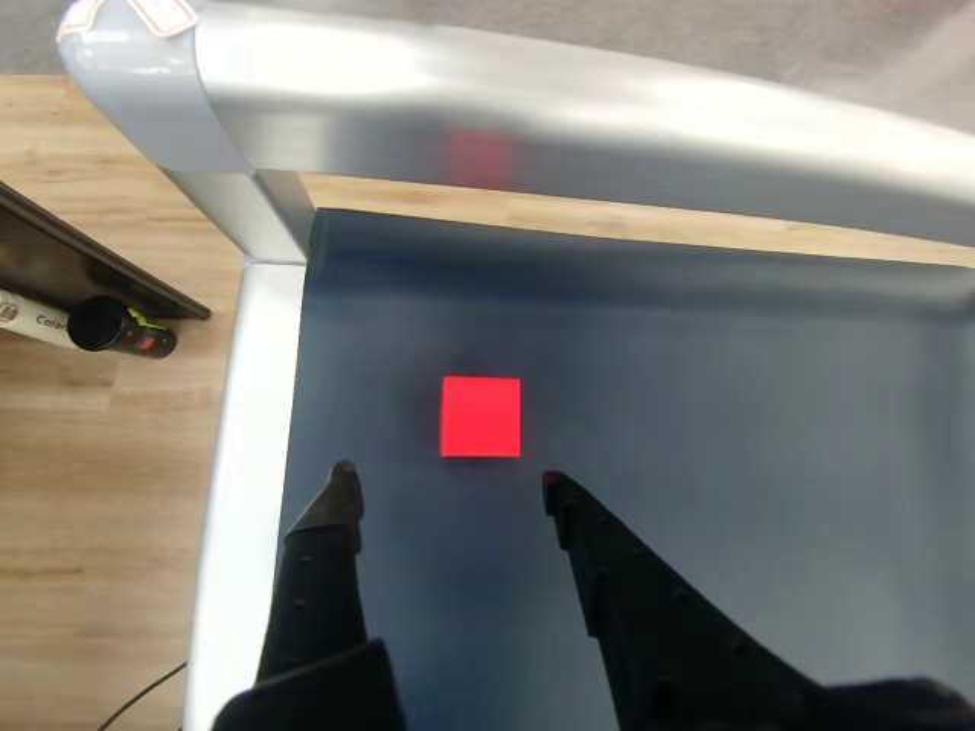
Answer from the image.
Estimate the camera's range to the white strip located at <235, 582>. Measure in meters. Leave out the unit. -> 0.150
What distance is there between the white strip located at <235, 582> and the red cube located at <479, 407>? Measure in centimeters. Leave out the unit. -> 12.0
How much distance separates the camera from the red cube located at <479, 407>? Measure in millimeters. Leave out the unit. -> 143
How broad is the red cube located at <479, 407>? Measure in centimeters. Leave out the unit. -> 3.0
